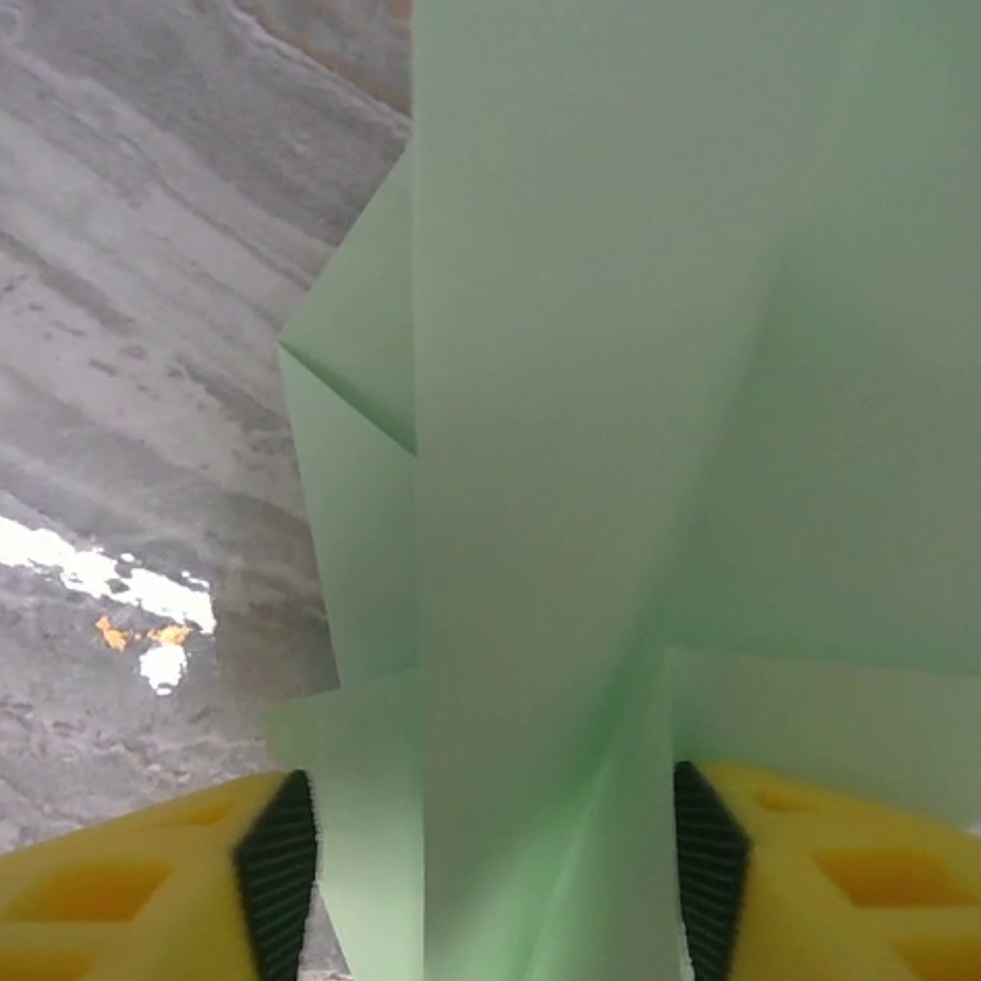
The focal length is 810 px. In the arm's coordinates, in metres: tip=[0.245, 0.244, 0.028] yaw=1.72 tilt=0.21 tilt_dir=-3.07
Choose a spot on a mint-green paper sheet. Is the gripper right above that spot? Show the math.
Mint-green paper sheet: at (718, 399)
Where the gripper would land: (493, 801)
Offset right in the picture: about 0.026 m
Offset up in the picture: about 0.046 m
Picture right, in the arm's axes = (cos(yaw), sin(yaw)) = (cos(1.72), sin(1.72)) = (-0.149, 0.989)
Picture up, in the arm's axes = (-sin(yaw), cos(yaw)) = (-0.989, -0.149)
Move = offset right * picture right + offset up * picture up = 0.026 * (-0.149, 0.989) + 0.046 * (-0.989, -0.149) = (-0.049, 0.019) m
New position = tip + move = (0.245, 0.244) + (-0.049, 0.019) = (0.196, 0.263) m
Length of the move = sqrt((-0.049)^2 + 0.019^2) = 0.053 m
Lined up (within 0.02 m)? 0.053 >= 0.02, so no
